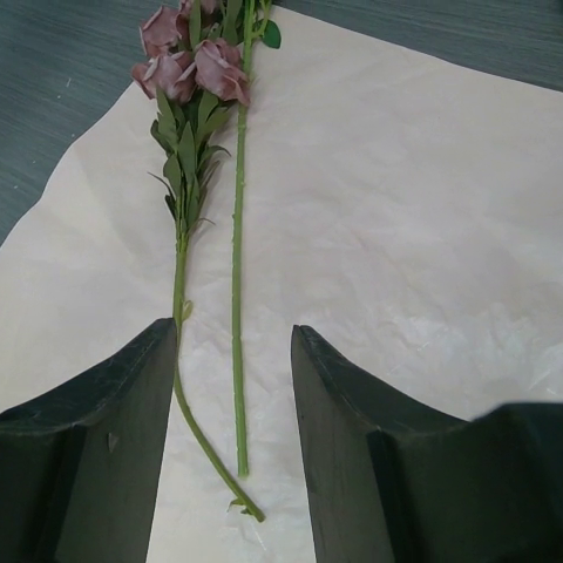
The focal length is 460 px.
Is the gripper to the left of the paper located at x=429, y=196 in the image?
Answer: Yes.
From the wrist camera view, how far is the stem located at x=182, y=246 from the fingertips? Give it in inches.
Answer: 7.8 inches.
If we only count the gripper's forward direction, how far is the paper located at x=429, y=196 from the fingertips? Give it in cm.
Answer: 16.0 centimeters.
